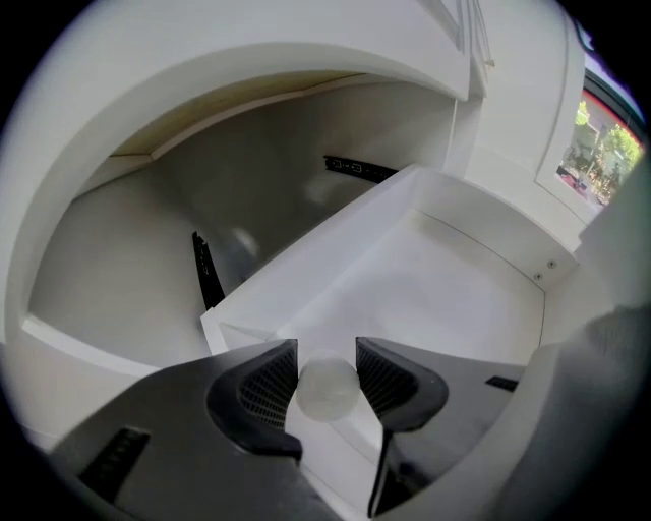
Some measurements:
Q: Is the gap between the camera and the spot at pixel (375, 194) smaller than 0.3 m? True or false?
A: True
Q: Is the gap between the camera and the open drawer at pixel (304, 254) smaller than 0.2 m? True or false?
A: True
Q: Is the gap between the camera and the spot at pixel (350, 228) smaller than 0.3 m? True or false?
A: True
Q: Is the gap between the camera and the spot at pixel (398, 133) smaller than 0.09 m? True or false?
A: False
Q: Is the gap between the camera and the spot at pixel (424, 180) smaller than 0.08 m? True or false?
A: False
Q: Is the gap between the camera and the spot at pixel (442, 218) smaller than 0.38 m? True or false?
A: True
